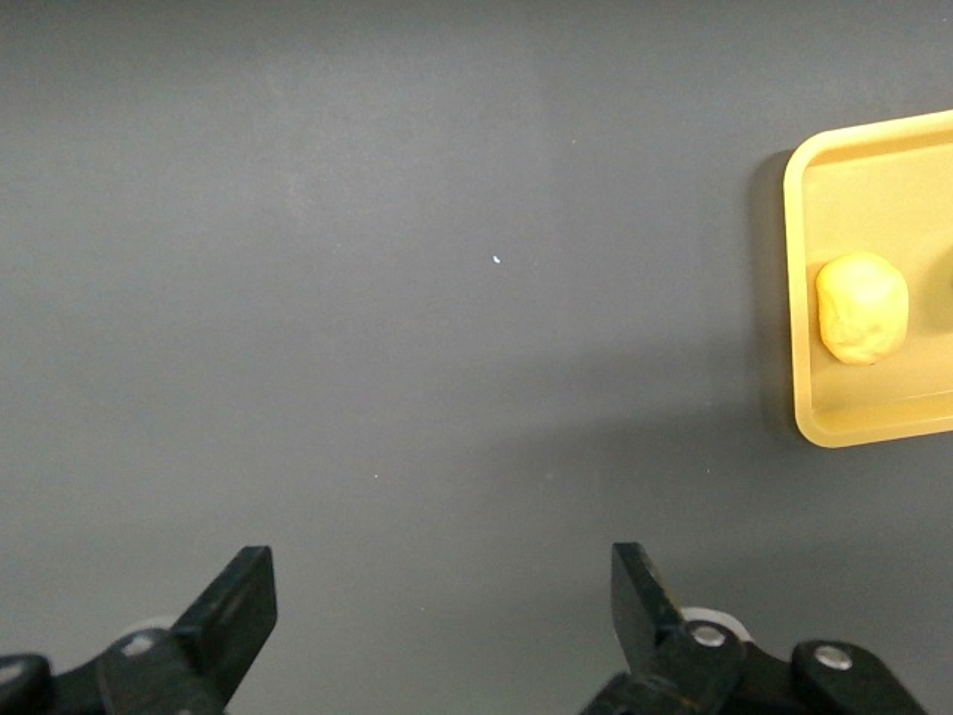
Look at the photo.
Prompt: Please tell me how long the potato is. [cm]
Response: 9.0 centimeters.

